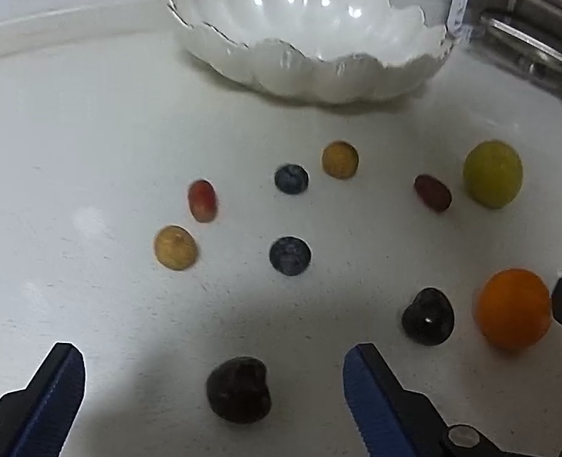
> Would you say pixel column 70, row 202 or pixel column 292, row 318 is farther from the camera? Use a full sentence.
Of pixel column 70, row 202 and pixel column 292, row 318, the more distant from the viewpoint is pixel column 70, row 202.
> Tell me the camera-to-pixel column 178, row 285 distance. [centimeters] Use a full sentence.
The z-distance from the camera to pixel column 178, row 285 is 22.5 cm.
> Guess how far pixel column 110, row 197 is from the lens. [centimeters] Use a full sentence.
Relative to the camera, pixel column 110, row 197 sits at a depth of 26.7 cm.
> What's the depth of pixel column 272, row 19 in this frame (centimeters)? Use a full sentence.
Seen from the camera, pixel column 272, row 19 lies at a depth of 49.0 cm.
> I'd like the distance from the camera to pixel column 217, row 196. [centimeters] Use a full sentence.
From where the picture was taken, pixel column 217, row 196 is about 27.9 cm away.
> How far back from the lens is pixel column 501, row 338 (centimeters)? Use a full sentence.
In this image, the depth of pixel column 501, row 338 is roughly 20.8 cm.
